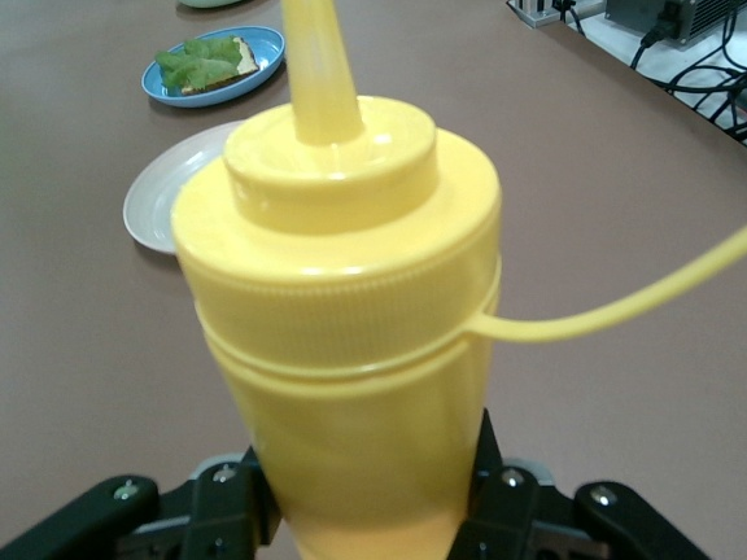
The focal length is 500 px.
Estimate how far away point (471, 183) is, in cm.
8.4
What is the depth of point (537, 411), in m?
0.314
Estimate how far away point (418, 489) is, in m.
0.103
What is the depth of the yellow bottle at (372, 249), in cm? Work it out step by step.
True size ≈ 5.0 cm
Opposite edges: (176, 246), (496, 251)
Apparent size = √((496 - 176)² + (251 - 246)²) = 320 px
Distance = focal length · true size / apparent size = 500 · 5.0 / 320 = 7.8 cm
